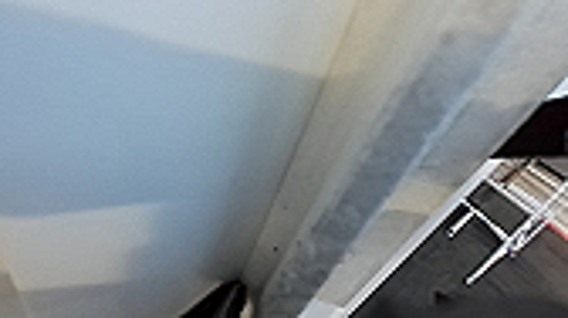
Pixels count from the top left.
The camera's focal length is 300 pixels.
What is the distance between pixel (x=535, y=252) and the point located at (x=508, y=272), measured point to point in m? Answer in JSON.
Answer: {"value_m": 0.41}
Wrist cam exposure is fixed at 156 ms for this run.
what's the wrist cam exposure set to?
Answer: 156 ms
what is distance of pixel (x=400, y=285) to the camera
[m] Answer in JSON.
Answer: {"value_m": 1.40}
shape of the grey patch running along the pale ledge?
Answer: long diagonal strip
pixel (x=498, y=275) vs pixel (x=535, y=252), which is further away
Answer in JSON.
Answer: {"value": "pixel (x=535, y=252)"}
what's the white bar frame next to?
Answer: It's next to the long pale ledge that runs diagonally through the view.
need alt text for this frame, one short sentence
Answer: A blurry, tilted close-up of a pale surface and ledge, with a white rack-like frame over a dark area at the right.
